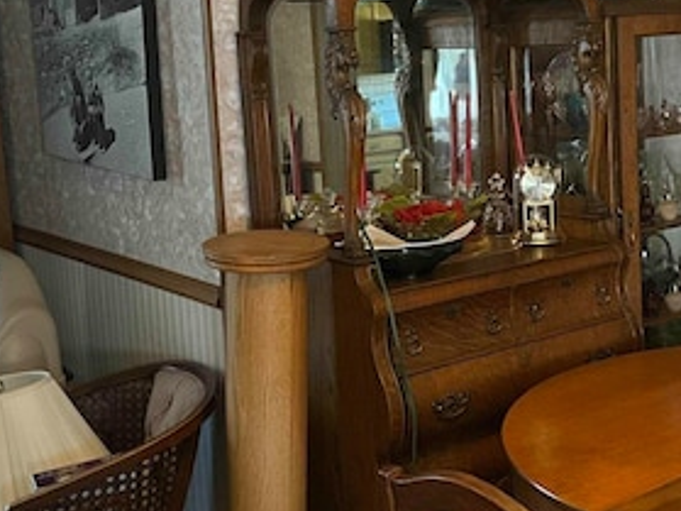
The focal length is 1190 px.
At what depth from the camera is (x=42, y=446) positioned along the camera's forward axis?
268 centimetres

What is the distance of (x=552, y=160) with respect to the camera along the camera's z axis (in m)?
3.12

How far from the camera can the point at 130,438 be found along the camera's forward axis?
312 centimetres

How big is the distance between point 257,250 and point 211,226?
519mm

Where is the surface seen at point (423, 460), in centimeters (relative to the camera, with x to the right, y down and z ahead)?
(18, 44, 259)

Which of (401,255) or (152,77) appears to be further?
(152,77)

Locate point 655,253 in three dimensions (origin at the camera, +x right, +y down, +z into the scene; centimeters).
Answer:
(87, -1, 323)

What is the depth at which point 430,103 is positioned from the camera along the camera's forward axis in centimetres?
308

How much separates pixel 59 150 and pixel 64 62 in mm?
275

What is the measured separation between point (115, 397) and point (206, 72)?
871 millimetres

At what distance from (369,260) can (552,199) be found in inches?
24.6

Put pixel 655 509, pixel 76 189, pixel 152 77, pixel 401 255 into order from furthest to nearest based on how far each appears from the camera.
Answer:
pixel 76 189 → pixel 152 77 → pixel 401 255 → pixel 655 509

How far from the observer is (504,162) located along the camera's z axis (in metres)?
3.13

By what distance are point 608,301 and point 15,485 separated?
1.40 meters

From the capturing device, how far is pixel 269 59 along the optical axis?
2.82 m

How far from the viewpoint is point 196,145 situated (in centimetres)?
293

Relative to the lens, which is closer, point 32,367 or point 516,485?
point 516,485

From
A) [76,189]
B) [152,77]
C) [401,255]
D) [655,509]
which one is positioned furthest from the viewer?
[76,189]

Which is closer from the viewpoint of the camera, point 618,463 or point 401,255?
point 618,463

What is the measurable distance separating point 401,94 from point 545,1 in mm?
439

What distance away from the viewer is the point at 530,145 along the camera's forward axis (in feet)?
10.3

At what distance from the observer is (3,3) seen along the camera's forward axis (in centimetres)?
372

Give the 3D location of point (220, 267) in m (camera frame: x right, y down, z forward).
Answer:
(-0.24, 0.02, 2.45)
